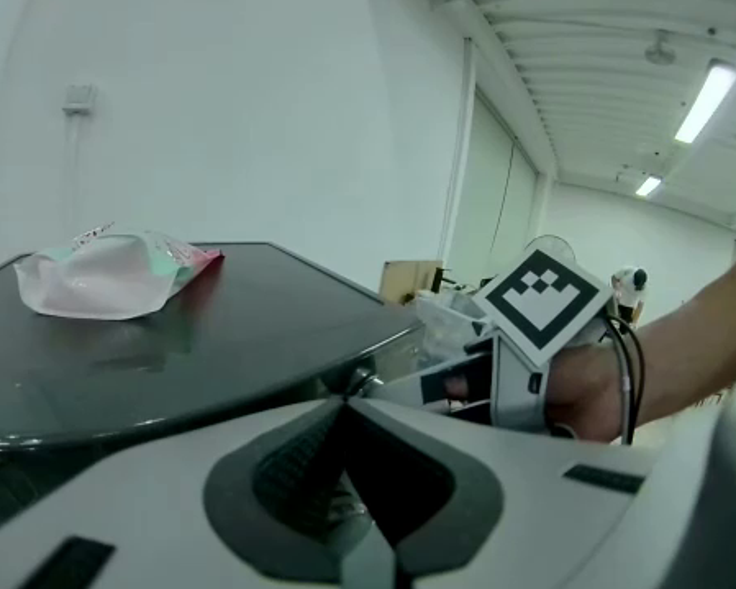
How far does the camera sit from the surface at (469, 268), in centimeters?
251.1 centimeters.

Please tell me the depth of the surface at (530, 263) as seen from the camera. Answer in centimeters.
15.0 centimeters.

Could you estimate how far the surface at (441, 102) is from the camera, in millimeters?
1287 millimeters.

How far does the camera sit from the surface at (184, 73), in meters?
0.456 meters.

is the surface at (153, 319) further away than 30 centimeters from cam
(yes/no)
No.

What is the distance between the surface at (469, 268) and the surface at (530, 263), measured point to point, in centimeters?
256.2 centimeters.

